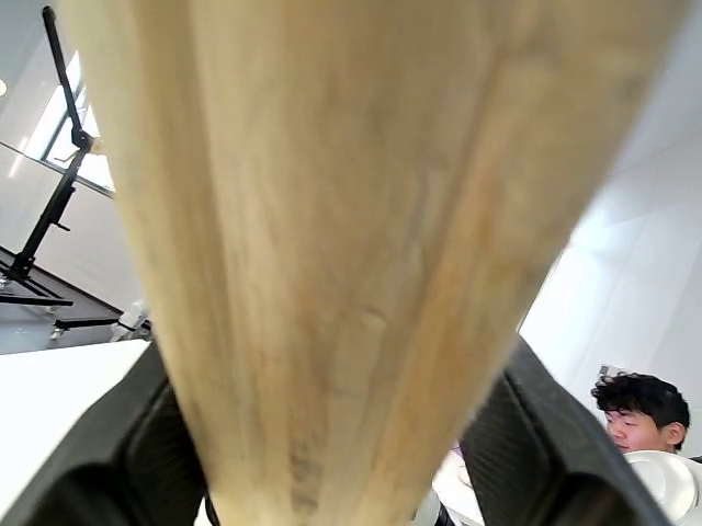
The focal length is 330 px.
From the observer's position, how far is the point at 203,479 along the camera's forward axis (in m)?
0.064

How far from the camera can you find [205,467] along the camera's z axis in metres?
0.066

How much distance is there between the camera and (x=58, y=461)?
5.4cm

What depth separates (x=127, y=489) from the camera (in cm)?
5.6
